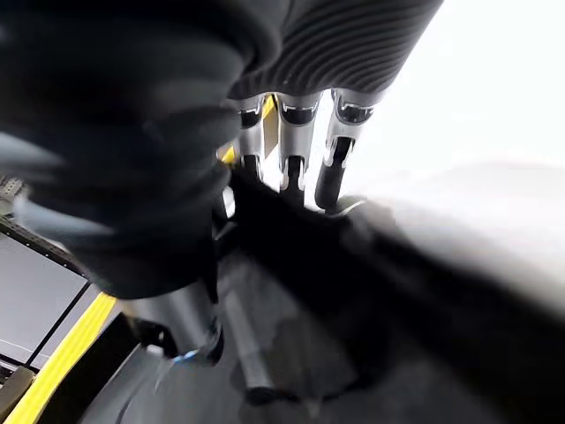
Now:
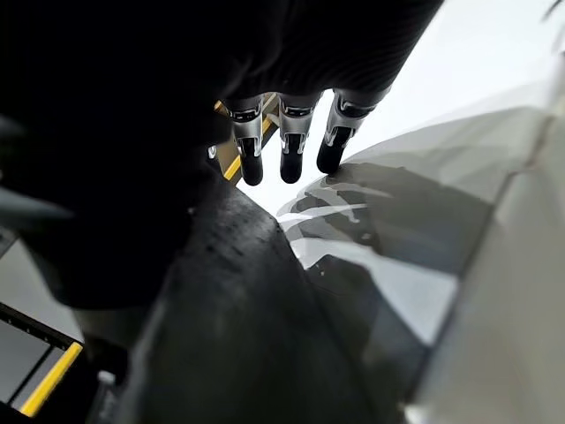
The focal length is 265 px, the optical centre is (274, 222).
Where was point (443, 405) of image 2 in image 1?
out of view
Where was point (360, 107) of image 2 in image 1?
on the gripper
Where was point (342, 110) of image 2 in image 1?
on the gripper
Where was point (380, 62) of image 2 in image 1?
on the gripper
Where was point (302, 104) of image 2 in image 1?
on the gripper
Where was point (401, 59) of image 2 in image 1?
on the gripper
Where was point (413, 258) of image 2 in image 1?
out of view
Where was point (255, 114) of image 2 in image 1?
on the gripper
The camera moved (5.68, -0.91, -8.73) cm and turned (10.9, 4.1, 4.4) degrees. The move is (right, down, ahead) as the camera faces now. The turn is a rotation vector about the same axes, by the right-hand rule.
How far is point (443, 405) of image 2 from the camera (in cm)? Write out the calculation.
In image 1: out of view, so can't triangulate
Estimated depth ≈ 6.6 cm
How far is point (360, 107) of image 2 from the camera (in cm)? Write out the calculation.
In image 1: it moves with the camera, so can't triangulate
Estimated depth ≈ 10.8 cm
